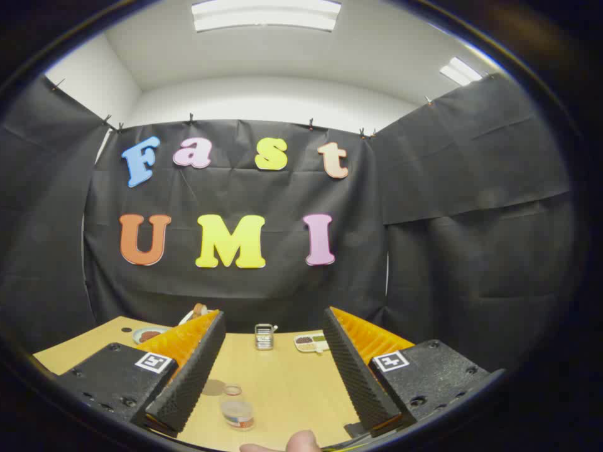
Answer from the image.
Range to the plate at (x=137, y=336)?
approx. 52.7 cm
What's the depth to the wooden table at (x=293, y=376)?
approx. 47.9 cm
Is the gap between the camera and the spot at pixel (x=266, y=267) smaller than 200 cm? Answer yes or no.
yes
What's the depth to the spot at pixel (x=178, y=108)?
approx. 115.7 cm
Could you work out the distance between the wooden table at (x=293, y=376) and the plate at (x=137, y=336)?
approx. 65.9 cm
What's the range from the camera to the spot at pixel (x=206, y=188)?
approx. 101.1 cm
